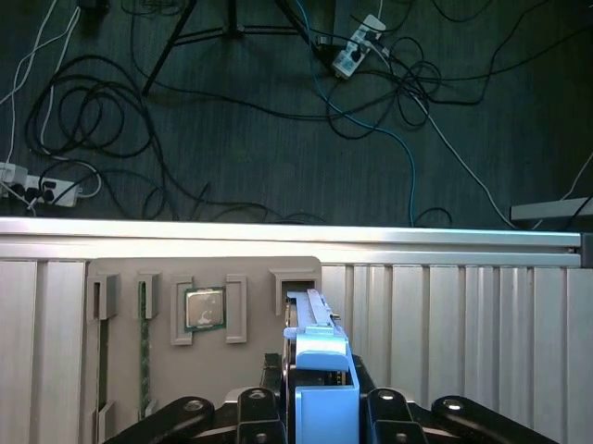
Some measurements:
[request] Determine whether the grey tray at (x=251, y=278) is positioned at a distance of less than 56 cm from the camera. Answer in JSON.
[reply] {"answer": true}
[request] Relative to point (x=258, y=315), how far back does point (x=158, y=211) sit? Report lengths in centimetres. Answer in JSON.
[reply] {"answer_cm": 79.6}
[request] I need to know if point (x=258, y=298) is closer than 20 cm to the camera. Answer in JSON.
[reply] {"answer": false}
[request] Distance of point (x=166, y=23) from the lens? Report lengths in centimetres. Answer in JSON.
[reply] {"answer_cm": 115.9}
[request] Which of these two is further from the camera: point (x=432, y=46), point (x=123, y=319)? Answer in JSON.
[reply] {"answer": "point (x=432, y=46)"}
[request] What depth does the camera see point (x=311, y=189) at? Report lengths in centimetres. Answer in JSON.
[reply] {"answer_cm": 120.2}
